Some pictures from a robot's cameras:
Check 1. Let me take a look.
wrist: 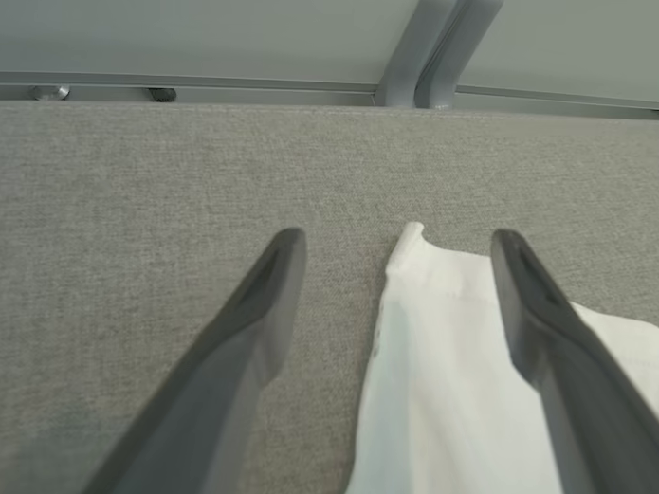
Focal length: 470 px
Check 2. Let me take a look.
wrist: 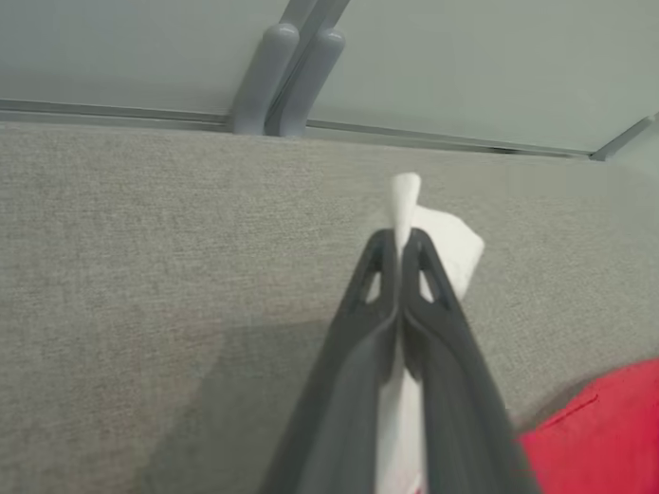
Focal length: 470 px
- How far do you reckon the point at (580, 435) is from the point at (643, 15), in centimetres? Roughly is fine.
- about 76 centimetres
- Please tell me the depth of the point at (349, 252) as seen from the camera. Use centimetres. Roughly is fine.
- about 23 centimetres
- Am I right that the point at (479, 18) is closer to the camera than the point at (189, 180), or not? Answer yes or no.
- no
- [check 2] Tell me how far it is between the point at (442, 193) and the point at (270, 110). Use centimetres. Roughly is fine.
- about 38 centimetres
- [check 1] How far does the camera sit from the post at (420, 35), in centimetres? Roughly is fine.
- about 49 centimetres
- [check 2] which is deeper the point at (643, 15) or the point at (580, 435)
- the point at (643, 15)
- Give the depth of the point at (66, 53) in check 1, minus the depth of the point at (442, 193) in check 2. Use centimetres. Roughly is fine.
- 14 centimetres
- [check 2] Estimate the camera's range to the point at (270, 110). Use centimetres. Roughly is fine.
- about 61 centimetres
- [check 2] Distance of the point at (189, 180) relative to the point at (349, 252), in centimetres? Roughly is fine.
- about 8 centimetres
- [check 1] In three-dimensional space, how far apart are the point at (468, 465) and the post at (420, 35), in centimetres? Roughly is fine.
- about 47 centimetres
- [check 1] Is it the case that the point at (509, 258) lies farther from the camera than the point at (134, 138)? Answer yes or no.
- no
